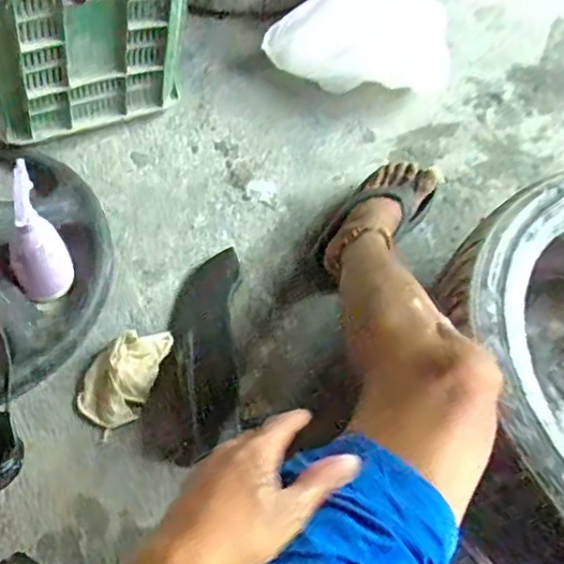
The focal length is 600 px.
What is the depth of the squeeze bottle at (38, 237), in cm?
84.1
